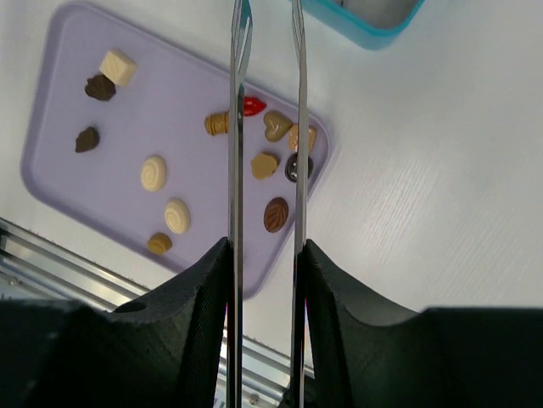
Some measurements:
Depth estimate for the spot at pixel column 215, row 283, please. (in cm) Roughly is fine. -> 10cm
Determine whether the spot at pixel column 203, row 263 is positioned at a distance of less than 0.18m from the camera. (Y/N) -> Y
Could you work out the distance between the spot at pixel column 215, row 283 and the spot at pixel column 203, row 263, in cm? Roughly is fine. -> 1cm
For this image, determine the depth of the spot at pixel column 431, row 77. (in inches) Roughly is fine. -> 11in
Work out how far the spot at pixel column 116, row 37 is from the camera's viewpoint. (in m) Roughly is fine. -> 0.32m
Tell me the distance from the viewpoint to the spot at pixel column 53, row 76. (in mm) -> 347mm
